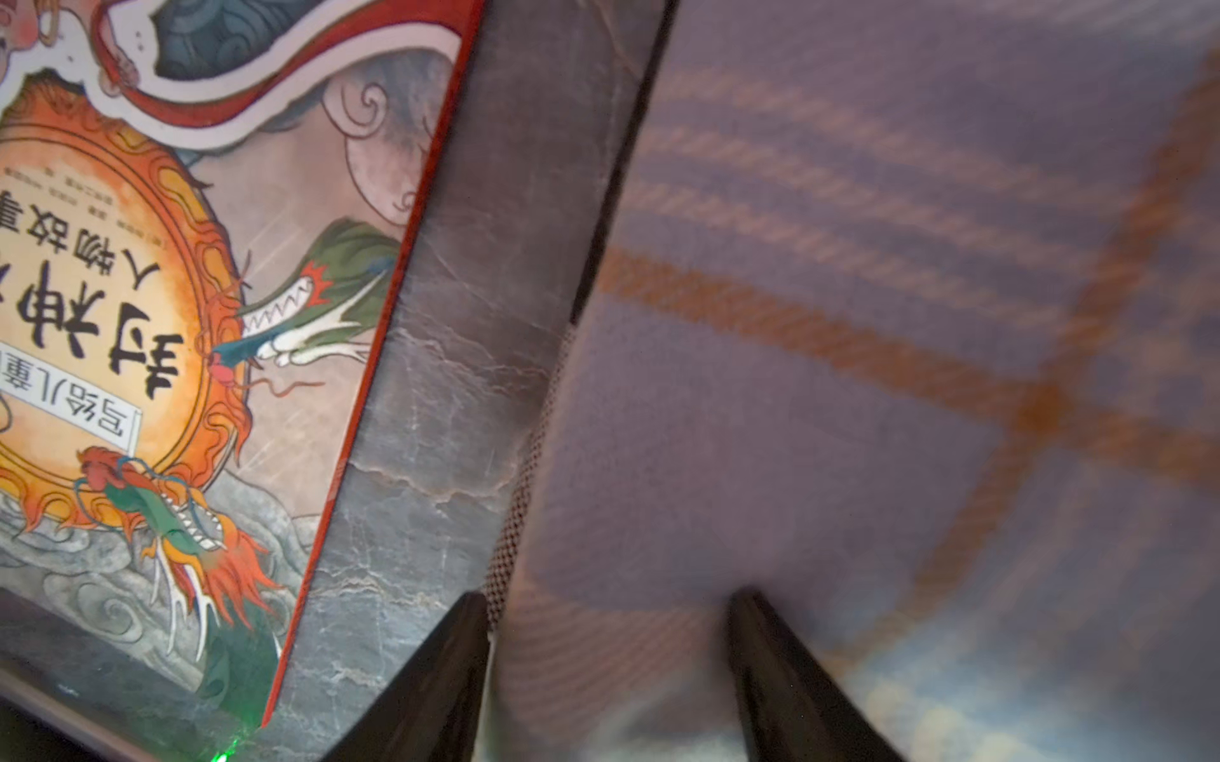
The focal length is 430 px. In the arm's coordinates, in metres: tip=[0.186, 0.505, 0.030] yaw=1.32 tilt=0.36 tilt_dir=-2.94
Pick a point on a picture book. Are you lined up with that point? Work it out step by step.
Picture book: pixel (166, 264)
Going straight down, the gripper lands at: (616, 568)
Offset right in the image ≈ -0.116 m
Offset up in the image ≈ 0.074 m
Image right, in the arm's axes = (cos(yaw), sin(yaw)) = (cos(1.32), sin(1.32)) = (0.248, 0.969)
Image up, in the arm's axes = (-sin(yaw), cos(yaw)) = (-0.969, 0.248)
Move = offset right * image right + offset up * image up = -0.116 * (0.248, 0.969) + 0.074 * (-0.969, 0.248) = (-0.100, -0.094) m
New position = tip + move = (0.186, 0.505) + (-0.100, -0.094) = (0.086, 0.411) m
Distance to move = sqrt((-0.100)^2 + (-0.094)^2) = 0.137 m
Lined up (within 0.02 m)? 0.137 >= 0.02, so no
